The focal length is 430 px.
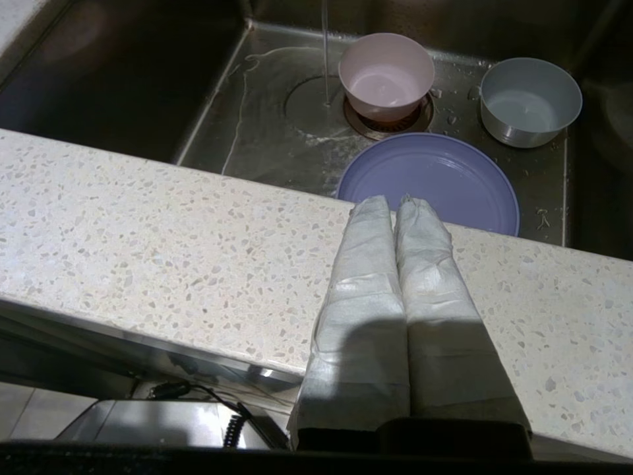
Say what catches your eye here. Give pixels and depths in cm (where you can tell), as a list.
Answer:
- drain strainer [388,121]: 55.5 cm
- speckled counter [124,230]

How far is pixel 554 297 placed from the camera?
0.675 ft

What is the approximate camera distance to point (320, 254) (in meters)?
0.23

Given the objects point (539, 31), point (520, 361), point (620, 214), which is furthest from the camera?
point (539, 31)

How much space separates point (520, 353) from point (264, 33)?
627 mm

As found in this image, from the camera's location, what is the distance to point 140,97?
0.48 metres

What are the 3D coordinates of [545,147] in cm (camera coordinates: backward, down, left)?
(-53.1, -11.8, -30.1)

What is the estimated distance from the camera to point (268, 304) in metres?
0.21

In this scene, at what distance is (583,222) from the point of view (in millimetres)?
449

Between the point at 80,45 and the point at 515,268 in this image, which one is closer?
the point at 515,268

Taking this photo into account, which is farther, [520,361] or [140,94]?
[140,94]

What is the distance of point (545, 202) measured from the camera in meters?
0.49

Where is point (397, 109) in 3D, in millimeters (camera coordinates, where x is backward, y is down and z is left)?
(-521, -160, -101)

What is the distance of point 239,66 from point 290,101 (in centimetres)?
10.7

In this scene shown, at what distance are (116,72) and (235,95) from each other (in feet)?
0.64

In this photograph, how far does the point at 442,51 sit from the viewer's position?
604 millimetres

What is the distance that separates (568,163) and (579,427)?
1.418 feet

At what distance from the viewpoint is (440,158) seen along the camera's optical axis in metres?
0.50
